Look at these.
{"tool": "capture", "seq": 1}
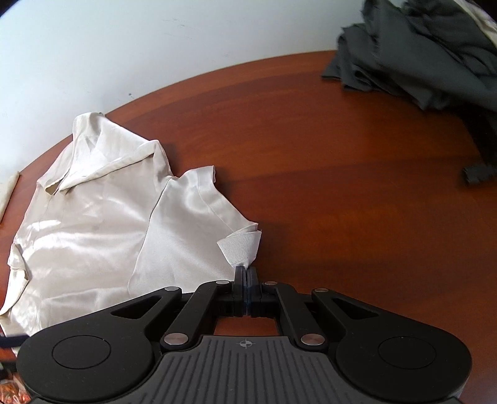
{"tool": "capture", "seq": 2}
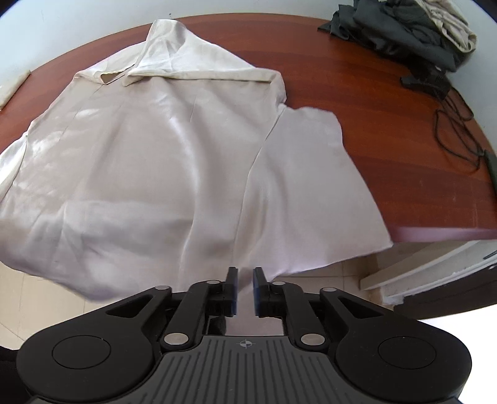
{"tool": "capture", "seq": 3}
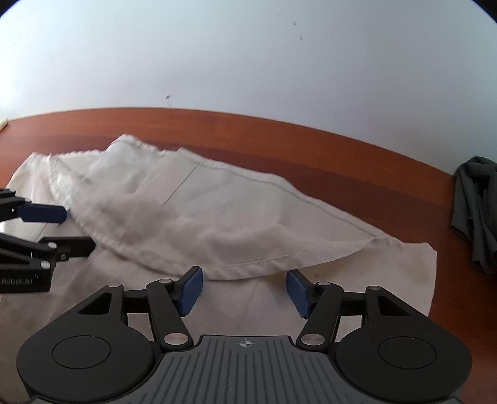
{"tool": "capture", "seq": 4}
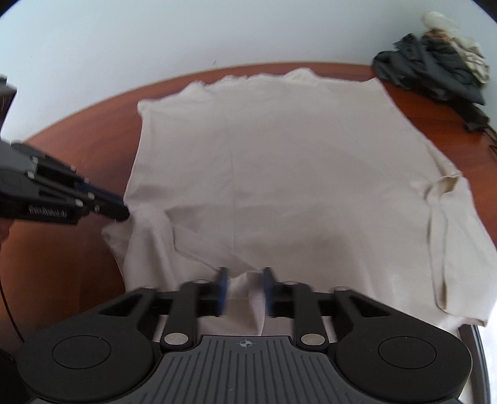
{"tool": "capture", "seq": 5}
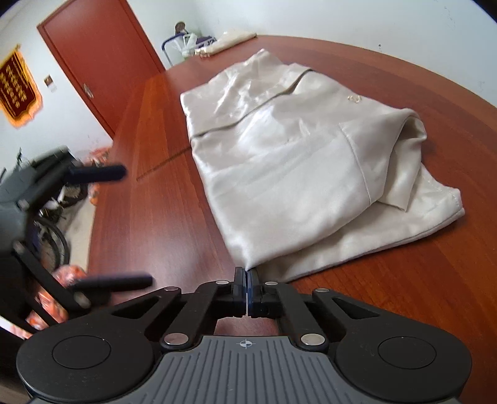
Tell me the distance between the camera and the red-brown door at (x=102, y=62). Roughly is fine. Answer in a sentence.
The red-brown door at (x=102, y=62) is at a depth of 146 cm.

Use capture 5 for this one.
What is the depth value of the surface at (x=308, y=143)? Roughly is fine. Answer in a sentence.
The surface at (x=308, y=143) lies at roughly 20 cm from the camera.

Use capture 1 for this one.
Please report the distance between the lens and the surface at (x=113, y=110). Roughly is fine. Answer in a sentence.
The surface at (x=113, y=110) lies at roughly 50 cm from the camera.

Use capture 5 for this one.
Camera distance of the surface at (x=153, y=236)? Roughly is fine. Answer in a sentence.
Measured from the camera, the surface at (x=153, y=236) is 25 cm away.

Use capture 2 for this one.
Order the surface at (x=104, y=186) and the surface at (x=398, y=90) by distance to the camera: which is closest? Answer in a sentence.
Depth-wise, of the surface at (x=104, y=186) and the surface at (x=398, y=90), the nearer is the surface at (x=104, y=186).

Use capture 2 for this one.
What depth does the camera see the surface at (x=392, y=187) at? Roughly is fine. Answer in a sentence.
From where the picture was taken, the surface at (x=392, y=187) is about 22 cm away.

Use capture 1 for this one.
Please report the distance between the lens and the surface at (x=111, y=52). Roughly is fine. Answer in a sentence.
The z-distance from the camera to the surface at (x=111, y=52) is 37 cm.

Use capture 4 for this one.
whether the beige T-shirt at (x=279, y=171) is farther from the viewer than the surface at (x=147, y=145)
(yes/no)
No

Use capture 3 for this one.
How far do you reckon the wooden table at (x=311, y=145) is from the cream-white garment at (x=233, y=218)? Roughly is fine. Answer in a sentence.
The actual distance between the wooden table at (x=311, y=145) and the cream-white garment at (x=233, y=218) is close to 17 cm.

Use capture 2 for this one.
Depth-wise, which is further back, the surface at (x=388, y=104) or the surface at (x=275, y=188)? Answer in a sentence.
Of the two, the surface at (x=388, y=104) and the surface at (x=275, y=188), the farther is the surface at (x=388, y=104).

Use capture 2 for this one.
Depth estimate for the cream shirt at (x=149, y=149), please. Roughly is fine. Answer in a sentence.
By my estimate, the cream shirt at (x=149, y=149) is 24 cm from the camera.

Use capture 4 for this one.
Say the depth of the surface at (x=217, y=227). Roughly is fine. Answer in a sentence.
The surface at (x=217, y=227) lies at roughly 23 cm from the camera.

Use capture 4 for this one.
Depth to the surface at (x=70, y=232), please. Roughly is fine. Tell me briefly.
The surface at (x=70, y=232) is at a depth of 24 cm.

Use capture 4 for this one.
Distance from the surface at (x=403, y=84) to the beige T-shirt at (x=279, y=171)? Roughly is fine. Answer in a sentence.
The 3D distance between the beige T-shirt at (x=279, y=171) and the surface at (x=403, y=84) comes to 53 cm.

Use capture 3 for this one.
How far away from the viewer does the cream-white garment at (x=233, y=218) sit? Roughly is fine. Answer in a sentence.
The depth at the cream-white garment at (x=233, y=218) is 21 cm.

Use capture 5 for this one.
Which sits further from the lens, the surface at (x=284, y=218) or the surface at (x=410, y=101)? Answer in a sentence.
Between the surface at (x=284, y=218) and the surface at (x=410, y=101), the one that lies farther from the camera is the surface at (x=410, y=101).

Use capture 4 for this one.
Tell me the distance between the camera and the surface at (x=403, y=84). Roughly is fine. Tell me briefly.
The surface at (x=403, y=84) sits 46 cm from the camera.

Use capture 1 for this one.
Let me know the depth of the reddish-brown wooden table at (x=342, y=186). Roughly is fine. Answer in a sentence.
The reddish-brown wooden table at (x=342, y=186) sits 22 cm from the camera.

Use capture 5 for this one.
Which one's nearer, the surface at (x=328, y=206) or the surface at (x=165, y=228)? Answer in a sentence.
Comparing the surface at (x=328, y=206) with the surface at (x=165, y=228), the nearer to the camera is the surface at (x=328, y=206).

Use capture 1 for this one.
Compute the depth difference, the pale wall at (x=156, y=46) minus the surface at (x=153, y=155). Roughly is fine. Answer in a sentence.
Along the depth axis, the pale wall at (x=156, y=46) lies beyond the surface at (x=153, y=155) by 8 cm.

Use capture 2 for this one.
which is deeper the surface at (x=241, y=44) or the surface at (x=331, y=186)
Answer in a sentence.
Out of the surface at (x=241, y=44) and the surface at (x=331, y=186), the one further from the camera is the surface at (x=241, y=44).

